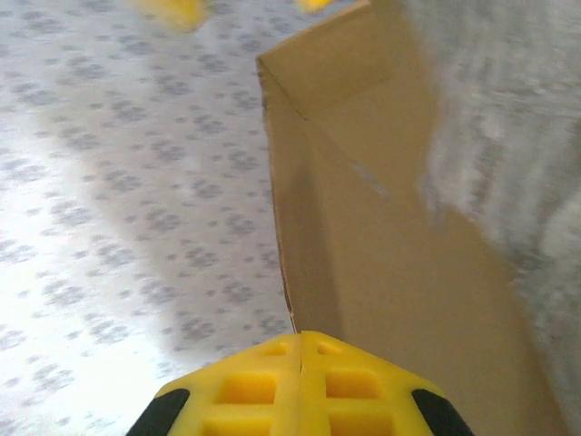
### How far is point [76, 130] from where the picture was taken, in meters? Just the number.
0.545

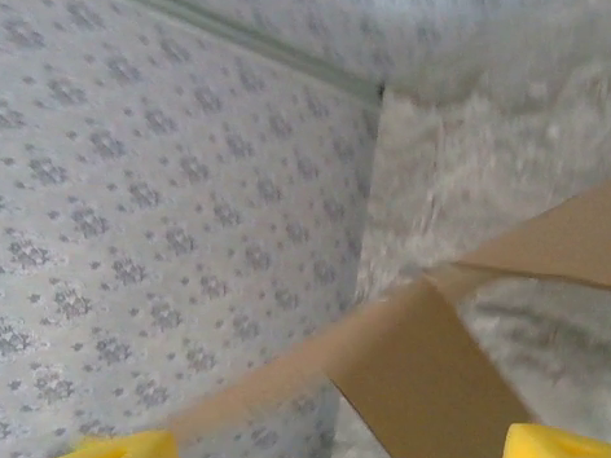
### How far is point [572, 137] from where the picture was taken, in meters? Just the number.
0.544

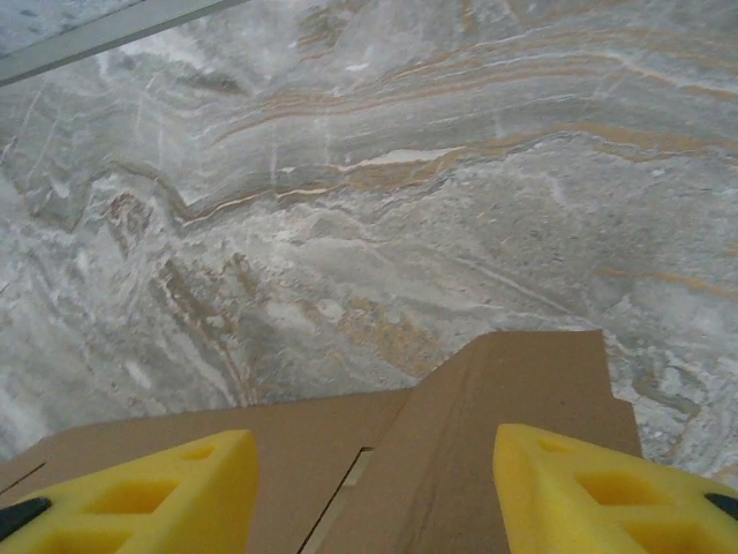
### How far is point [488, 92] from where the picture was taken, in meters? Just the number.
0.215

